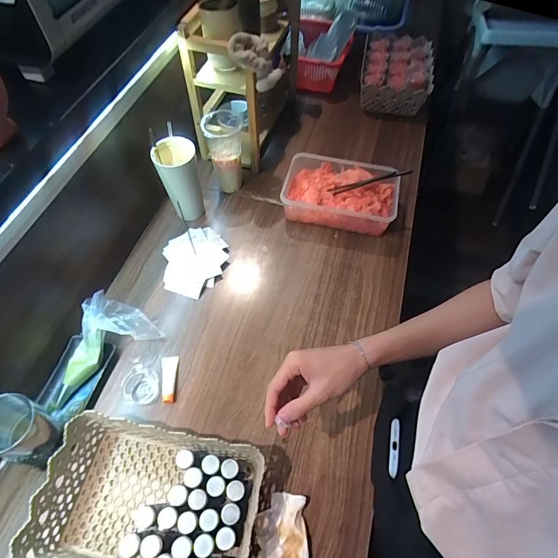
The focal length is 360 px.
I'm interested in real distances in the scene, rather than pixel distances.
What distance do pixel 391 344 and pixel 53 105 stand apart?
0.63 metres

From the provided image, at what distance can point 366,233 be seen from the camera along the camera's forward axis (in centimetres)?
83.3

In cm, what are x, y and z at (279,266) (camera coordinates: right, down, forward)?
(0.1, -2.8, 79.2)

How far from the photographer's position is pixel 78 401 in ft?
2.08

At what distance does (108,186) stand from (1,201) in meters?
0.27

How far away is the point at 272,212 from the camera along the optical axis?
86.9 cm

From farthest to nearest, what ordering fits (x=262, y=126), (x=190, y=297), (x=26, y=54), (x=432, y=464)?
(x=262, y=126), (x=190, y=297), (x=26, y=54), (x=432, y=464)

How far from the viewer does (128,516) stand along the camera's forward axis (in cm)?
55.1

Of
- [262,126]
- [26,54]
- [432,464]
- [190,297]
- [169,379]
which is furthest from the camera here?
[262,126]

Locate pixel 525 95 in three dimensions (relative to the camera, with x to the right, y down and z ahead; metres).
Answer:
(1.216, -0.904, 1.780)

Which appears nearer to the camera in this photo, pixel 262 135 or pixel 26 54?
pixel 26 54

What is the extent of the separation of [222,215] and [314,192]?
226 millimetres

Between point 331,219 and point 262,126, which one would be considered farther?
point 262,126

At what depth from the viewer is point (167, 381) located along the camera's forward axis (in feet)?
2.12

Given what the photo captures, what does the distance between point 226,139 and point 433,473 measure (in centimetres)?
73.2

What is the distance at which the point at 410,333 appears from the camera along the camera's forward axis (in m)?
0.47

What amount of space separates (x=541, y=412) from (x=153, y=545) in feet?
1.66

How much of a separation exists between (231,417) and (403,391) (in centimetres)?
30.0

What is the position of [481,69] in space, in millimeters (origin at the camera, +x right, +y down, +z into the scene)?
(906, -938, 1615)

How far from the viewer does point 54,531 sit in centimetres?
52.4

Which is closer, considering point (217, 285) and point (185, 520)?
point (185, 520)

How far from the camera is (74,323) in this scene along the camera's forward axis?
694 mm

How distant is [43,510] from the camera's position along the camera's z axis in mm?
503
